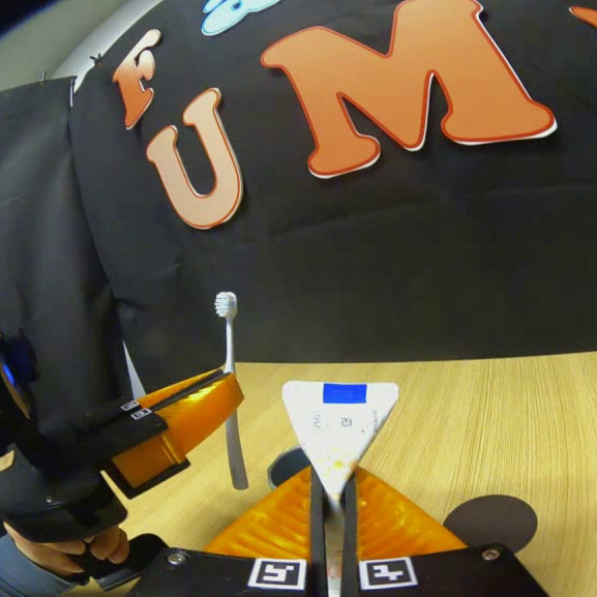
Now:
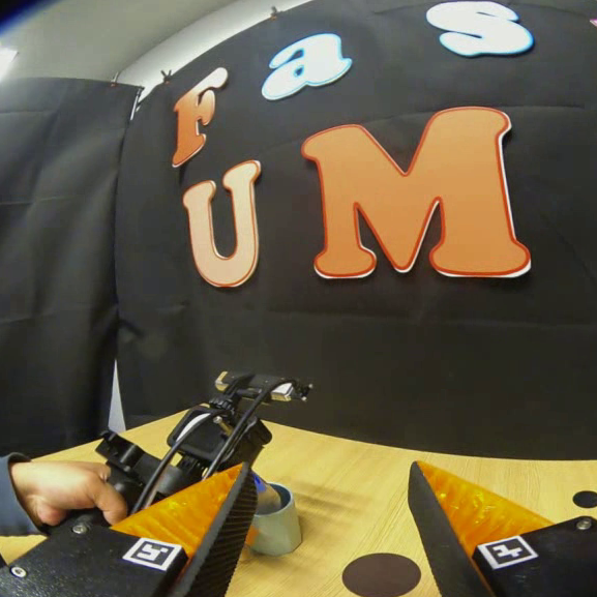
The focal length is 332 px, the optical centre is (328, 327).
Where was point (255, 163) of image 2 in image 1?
[213, 91]
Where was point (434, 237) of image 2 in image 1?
[439, 108]
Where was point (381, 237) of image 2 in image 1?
[378, 119]
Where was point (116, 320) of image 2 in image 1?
[112, 300]
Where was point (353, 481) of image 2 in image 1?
[415, 413]
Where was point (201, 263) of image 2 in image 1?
[182, 210]
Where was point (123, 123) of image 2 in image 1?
[64, 111]
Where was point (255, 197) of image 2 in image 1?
[222, 122]
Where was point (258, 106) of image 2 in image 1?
[201, 45]
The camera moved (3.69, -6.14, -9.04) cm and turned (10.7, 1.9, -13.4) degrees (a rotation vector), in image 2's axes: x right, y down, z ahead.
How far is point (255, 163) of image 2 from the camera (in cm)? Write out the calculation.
Same point in image 1: (213, 91)
Lens distortion: too large to triangulate
Depth by eye ≈ 65.5 cm
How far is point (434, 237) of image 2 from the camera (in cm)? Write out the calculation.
Same point in image 1: (439, 108)
Lens distortion: too large to triangulate
Depth by eye ≈ 48.6 cm
